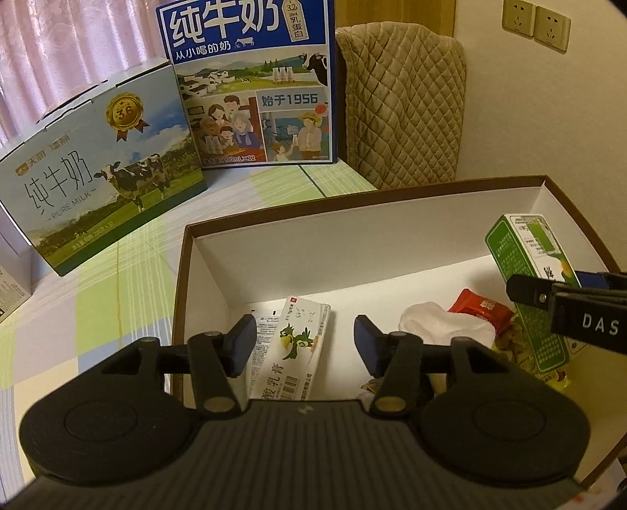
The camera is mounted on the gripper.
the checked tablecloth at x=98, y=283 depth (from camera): 31.6 centimetres
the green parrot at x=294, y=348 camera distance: 21.4 centimetres
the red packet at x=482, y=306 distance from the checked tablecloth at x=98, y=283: 44.9 centimetres
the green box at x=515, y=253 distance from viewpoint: 16.5 centimetres
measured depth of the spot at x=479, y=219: 24.8 centimetres
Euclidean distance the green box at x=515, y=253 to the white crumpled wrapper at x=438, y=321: 8.1 centimetres
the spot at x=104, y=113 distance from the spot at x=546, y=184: 48.8 centimetres
